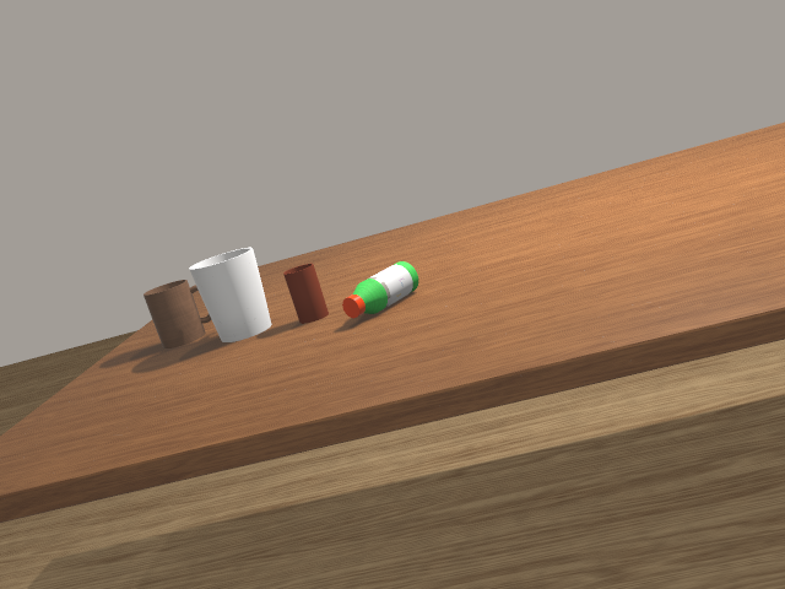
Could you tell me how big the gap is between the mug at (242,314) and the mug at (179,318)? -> about 5 cm
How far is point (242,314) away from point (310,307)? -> about 11 cm
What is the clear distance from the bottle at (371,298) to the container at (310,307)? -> about 8 cm
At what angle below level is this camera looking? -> about 13°
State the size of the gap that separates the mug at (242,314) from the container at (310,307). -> about 5 cm
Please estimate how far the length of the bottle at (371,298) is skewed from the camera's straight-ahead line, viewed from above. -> about 42°
